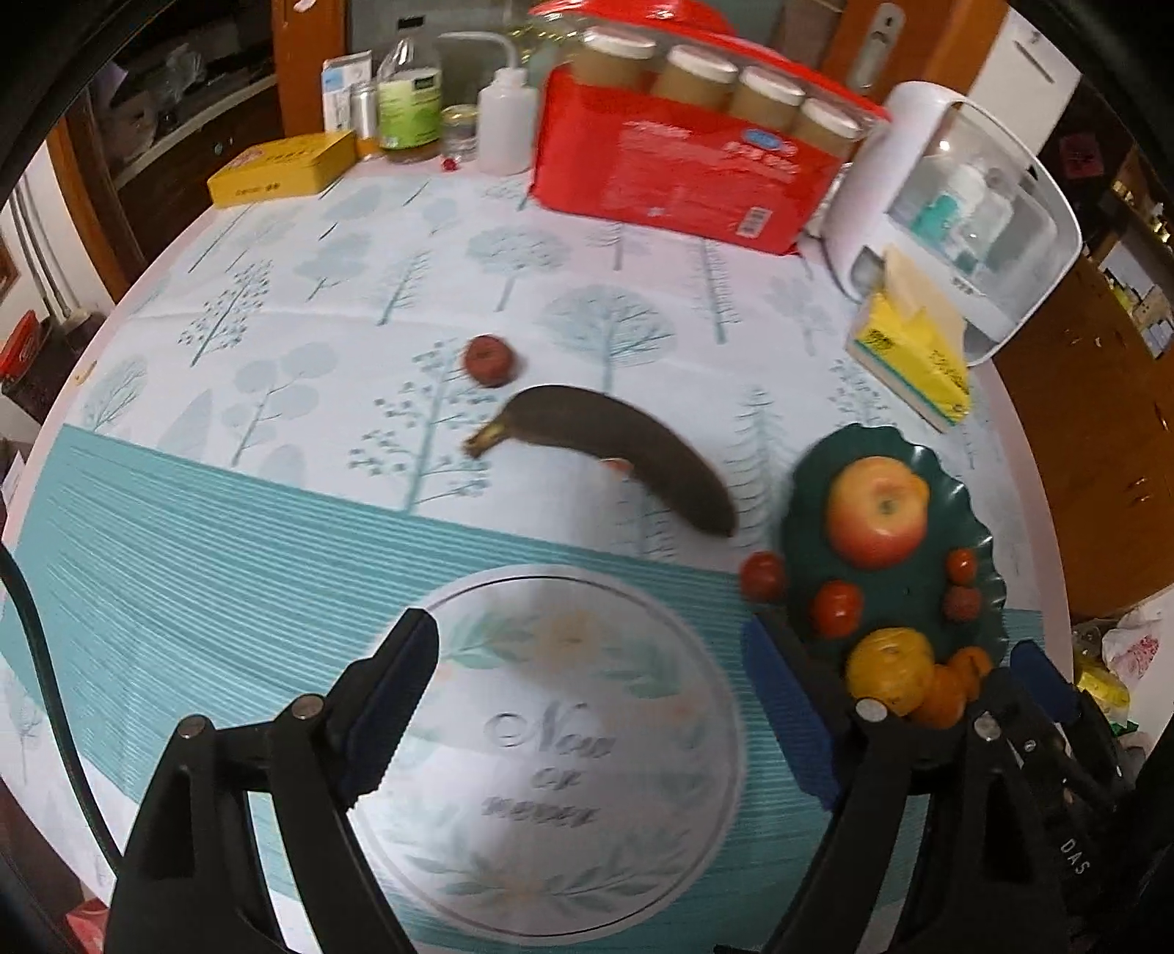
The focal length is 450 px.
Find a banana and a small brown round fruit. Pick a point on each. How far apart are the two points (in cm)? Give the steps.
Banana: at (552, 415), depth: about 23.7 cm
Small brown round fruit: at (486, 356), depth: about 24.8 cm
Offset in the image plane: about 5.5 cm
Depth offset = 24.8 - 23.7 = 1.1 cm
Distance = sqrt(offset in the image plane^2 + depth offset^2) = sqrt(5.5^2 + 1.1^2) = 5.6 cm
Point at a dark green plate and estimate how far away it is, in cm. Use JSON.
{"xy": [902, 594], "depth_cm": 24.6}
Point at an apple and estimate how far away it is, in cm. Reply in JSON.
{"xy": [874, 518], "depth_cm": 21.5}
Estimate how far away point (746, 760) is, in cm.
19.7
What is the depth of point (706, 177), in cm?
31.7
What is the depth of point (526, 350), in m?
0.285
